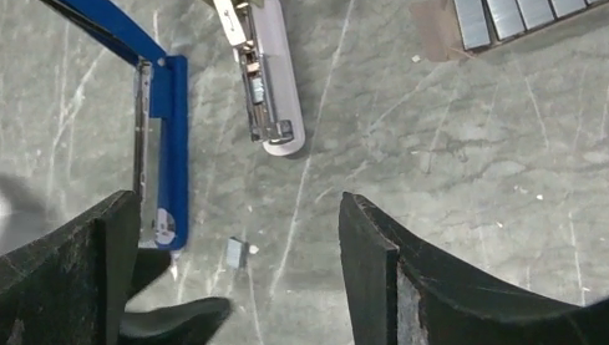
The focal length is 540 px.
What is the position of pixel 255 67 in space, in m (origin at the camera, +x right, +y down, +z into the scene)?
(-0.031, -0.065, 0.332)

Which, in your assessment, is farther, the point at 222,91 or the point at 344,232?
the point at 222,91

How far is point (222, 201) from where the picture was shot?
1.295 feet

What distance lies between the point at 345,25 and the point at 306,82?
0.143 ft

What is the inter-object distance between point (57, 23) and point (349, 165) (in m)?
0.335

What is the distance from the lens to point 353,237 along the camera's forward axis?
124 millimetres

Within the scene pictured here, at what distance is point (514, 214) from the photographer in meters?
0.284

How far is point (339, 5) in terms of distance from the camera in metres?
0.325

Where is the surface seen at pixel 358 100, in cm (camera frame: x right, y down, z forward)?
(3.1, -4.3, 32.5)

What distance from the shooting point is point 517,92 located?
0.277m

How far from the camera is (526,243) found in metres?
0.283

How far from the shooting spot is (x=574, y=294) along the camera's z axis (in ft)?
0.897

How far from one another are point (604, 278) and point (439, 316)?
0.767 feet

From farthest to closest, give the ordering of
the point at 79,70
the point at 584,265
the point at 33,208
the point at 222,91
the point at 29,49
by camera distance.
the point at 29,49
the point at 79,70
the point at 222,91
the point at 584,265
the point at 33,208

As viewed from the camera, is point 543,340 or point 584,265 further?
point 584,265

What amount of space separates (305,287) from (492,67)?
179 millimetres

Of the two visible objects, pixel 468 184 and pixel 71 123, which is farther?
pixel 71 123

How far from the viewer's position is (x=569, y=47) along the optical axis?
26.1 cm

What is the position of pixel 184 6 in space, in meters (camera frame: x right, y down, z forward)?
(-0.091, -0.126, 0.397)

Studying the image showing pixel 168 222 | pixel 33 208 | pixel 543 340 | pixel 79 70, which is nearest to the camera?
pixel 543 340

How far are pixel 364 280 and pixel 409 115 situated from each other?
20.9 cm

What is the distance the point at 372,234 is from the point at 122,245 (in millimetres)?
62

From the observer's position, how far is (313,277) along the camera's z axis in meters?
0.357
